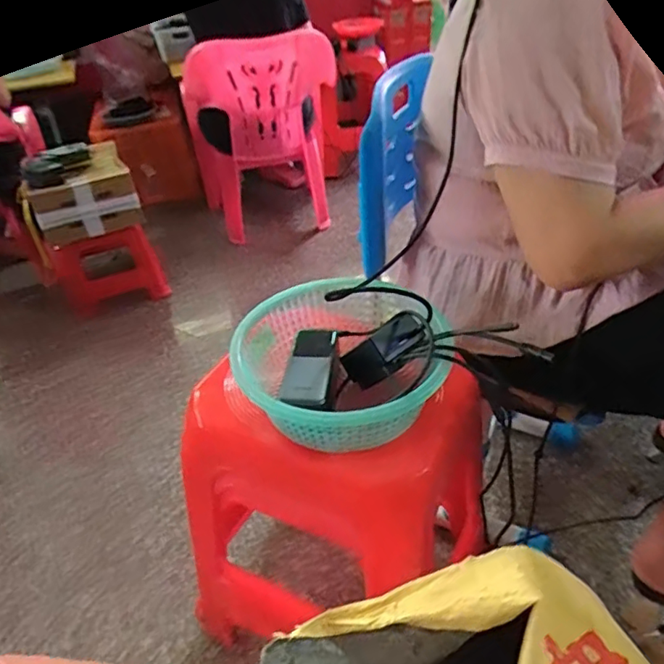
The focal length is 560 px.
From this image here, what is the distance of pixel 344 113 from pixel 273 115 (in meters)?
0.836

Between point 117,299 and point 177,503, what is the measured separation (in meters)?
0.806

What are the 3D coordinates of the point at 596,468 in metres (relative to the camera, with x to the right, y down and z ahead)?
(0.579, 0.299, 1.232)

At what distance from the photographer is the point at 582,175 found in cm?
58.8

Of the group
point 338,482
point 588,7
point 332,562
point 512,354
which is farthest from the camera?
point 332,562

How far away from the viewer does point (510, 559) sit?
46.6 centimetres

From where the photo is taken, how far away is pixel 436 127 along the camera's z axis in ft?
2.220

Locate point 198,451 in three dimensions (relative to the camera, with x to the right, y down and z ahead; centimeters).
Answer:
(-16.2, 14.5, 68.7)

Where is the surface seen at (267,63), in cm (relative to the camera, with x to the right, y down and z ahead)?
(-18.6, -76.9, 161.4)

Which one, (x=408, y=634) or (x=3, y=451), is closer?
(x=408, y=634)

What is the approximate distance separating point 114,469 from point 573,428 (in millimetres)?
1042

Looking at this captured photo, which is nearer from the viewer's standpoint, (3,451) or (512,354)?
(512,354)

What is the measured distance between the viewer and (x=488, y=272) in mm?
740

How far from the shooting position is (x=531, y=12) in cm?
54.7

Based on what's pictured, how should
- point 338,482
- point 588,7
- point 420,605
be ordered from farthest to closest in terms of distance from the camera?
point 338,482, point 588,7, point 420,605

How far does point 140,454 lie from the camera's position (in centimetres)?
130.7

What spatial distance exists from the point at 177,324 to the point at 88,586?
787 millimetres

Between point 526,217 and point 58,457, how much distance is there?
1191 millimetres

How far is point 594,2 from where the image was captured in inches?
20.61

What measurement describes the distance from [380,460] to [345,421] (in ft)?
0.274

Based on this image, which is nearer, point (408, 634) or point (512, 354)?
point (408, 634)

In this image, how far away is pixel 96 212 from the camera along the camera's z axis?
1540 millimetres

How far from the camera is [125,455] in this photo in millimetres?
1305
